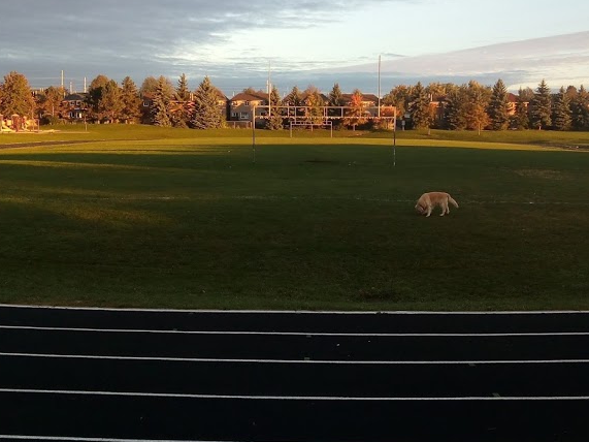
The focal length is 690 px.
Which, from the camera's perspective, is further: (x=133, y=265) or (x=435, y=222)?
(x=435, y=222)

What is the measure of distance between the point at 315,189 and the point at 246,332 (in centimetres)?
1662

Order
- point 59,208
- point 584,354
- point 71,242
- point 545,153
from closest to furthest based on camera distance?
point 584,354 < point 71,242 < point 59,208 < point 545,153

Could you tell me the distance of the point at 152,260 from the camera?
15.9 m

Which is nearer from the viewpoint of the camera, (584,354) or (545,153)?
(584,354)

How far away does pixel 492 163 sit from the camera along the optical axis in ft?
137

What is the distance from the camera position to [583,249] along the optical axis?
55.5 feet

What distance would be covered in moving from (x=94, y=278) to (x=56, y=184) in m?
15.5

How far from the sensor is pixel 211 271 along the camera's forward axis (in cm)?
1528

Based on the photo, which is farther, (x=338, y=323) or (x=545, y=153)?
(x=545, y=153)

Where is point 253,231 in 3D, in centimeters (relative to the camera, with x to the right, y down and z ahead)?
(-109, 29, 1829)

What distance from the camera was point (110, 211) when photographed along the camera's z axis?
21001 millimetres

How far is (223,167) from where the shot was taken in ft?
126

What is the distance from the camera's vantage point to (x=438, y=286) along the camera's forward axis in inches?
561

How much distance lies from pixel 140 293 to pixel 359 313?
442 cm

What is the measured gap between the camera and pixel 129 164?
39722 millimetres

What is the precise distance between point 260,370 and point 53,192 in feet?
61.8

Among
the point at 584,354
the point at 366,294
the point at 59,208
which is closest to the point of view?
the point at 584,354

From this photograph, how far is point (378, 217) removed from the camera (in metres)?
20.4

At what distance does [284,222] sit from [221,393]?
37.1 feet

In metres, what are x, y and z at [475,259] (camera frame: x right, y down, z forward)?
(4.25, 0.91, 16.01)

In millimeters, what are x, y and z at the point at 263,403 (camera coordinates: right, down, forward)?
(-361, 2136, 8069)

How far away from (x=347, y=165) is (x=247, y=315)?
2914 centimetres
